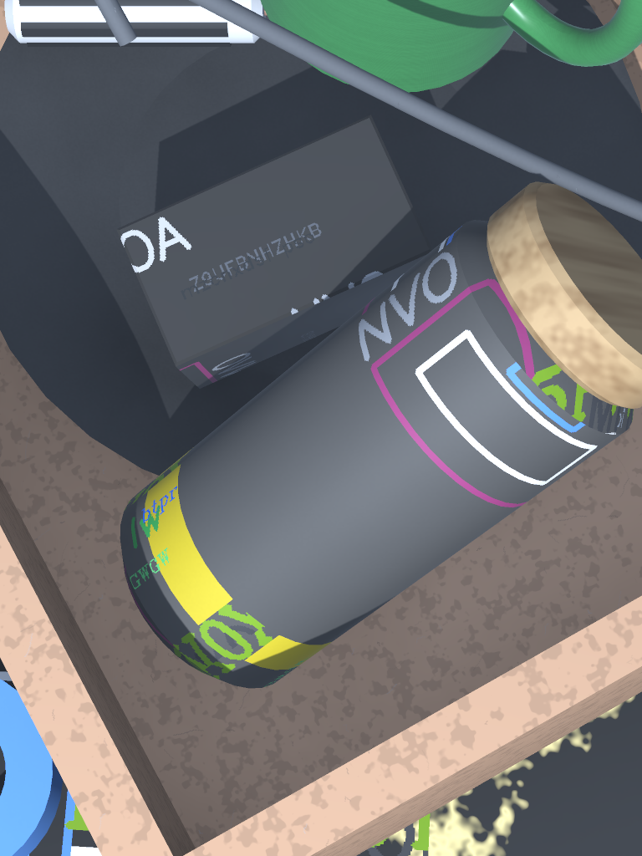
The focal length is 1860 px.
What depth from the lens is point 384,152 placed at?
1.609ft

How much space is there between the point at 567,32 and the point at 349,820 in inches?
8.78

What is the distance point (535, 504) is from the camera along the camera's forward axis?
0.533m

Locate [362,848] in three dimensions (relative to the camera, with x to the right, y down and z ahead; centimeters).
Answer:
(1.1, 11.0, 48.8)

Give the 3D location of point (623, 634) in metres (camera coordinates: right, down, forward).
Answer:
(0.066, 0.045, 0.405)

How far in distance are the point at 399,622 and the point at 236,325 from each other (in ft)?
0.328

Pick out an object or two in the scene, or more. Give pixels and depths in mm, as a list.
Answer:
- box [276,252]: 490 mm
- screwdriver [142,15]: 532 mm

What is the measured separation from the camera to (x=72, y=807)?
51.4 centimetres

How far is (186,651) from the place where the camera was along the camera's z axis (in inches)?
18.23

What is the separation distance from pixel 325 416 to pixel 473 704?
0.254ft

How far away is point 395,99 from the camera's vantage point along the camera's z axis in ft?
1.370

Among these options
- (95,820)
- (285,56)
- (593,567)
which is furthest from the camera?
(285,56)

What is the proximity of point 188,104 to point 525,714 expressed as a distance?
0.800 feet

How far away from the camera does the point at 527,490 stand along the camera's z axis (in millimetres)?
434

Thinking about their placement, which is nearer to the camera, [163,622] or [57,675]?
[57,675]

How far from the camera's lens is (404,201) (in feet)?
1.603

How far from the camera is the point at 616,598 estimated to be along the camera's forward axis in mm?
525

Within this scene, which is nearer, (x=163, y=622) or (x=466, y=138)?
(x=466, y=138)
